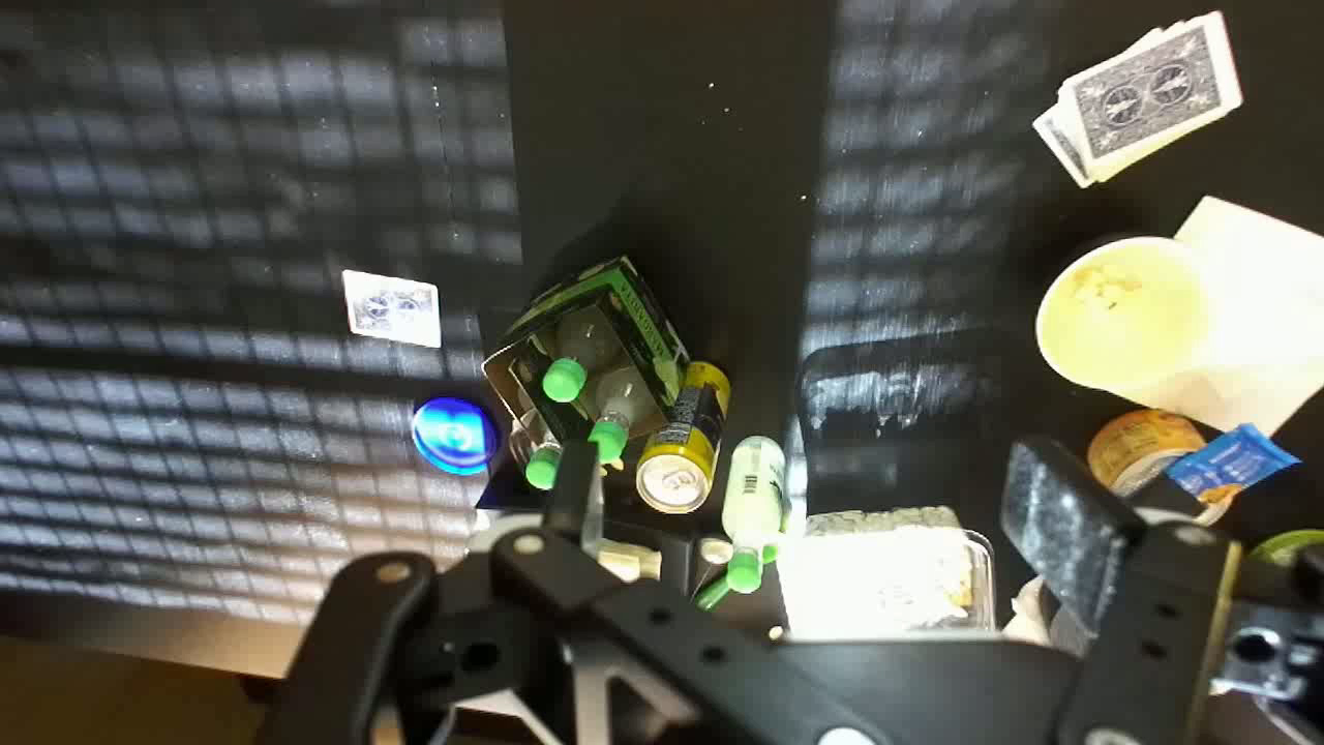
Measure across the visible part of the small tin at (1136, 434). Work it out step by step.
Real span: about 5.6 cm
Edge pixels: (1123, 415), (1160, 471)
Span in pixels = sqrt((1160 - 1123)^2 + (471 - 415)^2) = 67 px
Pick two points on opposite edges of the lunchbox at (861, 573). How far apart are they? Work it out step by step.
Real span: about 19.3 cm
Edge pixels: (780, 578), (992, 567)
Span in pixels = sqrt((992 - 780)^2 + (578 - 567)^2) = 212 px
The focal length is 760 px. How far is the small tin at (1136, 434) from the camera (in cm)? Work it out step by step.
Distance = focal length * real span / span in pixels = 760 * 5.6 / 67 = 63.5 cm
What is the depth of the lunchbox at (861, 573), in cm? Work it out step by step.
Distance = focal length * real span / span in pixels = 760 * 19.3 / 212 = 69.2 cm
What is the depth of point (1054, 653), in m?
0.095
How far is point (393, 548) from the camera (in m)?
0.874
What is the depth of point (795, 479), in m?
0.725
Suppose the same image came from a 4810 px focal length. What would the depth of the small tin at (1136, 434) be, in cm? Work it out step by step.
Distance = focal length * real span / span in pixels = 4810 * 5.6 / 67 = 402.0 cm
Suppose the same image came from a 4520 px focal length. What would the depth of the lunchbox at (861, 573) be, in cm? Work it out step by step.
Distance = focal length * real span / span in pixels = 4520 * 19.3 / 212 = 411.5 cm
